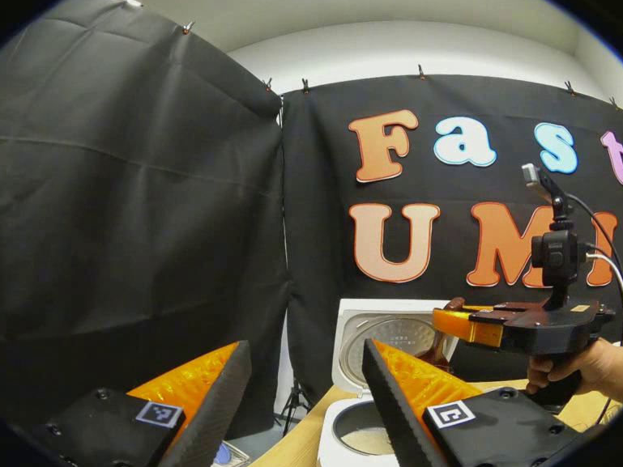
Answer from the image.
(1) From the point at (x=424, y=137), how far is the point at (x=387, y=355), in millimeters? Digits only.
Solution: 922
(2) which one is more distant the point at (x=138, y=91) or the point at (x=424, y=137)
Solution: point at (x=424, y=137)
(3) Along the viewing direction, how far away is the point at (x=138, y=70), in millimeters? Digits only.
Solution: 377
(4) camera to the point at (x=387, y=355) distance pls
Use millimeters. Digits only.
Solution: 123
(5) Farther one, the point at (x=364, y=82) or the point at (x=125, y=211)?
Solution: point at (x=364, y=82)
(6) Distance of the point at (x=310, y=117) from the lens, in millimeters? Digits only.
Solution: 1021
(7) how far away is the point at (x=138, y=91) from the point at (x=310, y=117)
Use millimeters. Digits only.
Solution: 759
